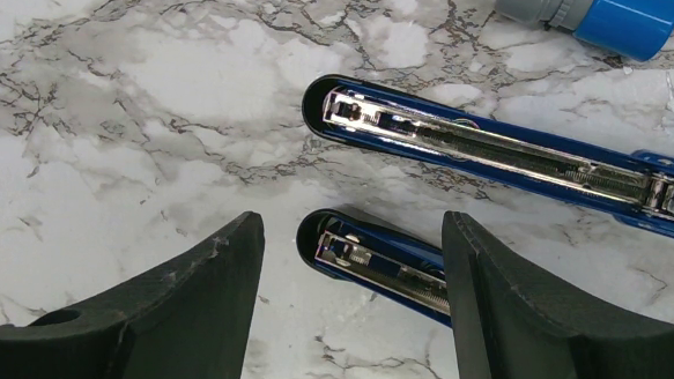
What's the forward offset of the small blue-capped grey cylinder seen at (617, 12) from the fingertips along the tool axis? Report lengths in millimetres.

I'd say 79 millimetres.

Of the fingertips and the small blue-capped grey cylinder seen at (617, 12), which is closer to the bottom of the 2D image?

The fingertips are closer to the bottom edge than the small blue-capped grey cylinder seen at (617, 12).

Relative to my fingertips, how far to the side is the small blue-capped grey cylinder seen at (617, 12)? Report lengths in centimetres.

It comes to 9.7 centimetres to the right.

